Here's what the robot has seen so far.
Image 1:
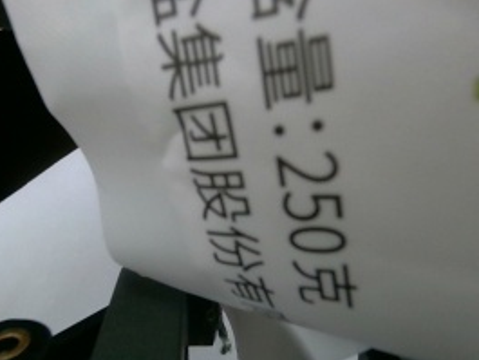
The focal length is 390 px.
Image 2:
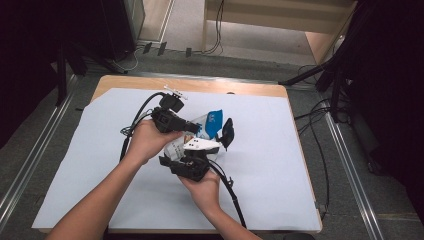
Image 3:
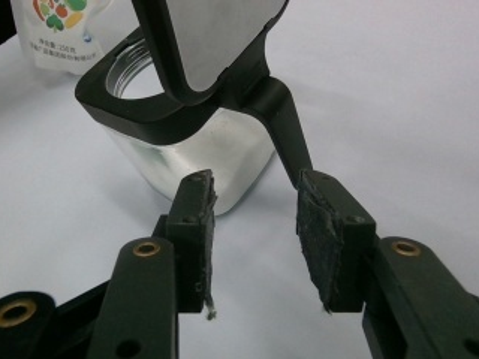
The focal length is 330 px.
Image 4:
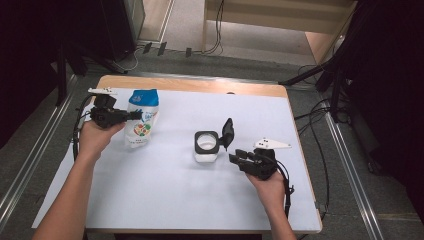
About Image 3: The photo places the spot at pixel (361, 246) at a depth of 7 centimetres.
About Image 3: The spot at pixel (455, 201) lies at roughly 16 centimetres from the camera.
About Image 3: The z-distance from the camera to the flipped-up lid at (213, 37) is 9 centimetres.
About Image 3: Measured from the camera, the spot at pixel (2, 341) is 5 centimetres away.
